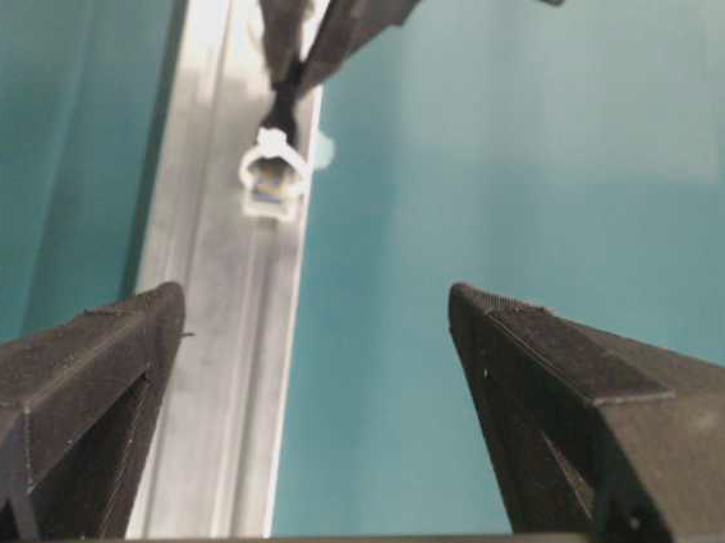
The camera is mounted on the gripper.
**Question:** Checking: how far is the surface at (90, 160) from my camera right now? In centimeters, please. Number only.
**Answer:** 33.1

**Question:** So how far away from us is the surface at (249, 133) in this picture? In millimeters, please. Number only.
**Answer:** 323

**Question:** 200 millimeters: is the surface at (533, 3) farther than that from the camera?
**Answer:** Yes

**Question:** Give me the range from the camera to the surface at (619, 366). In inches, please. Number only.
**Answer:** 3.8

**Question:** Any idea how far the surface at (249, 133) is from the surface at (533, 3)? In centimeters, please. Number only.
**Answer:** 16.5

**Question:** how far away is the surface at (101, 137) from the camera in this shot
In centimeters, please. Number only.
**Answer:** 33.5

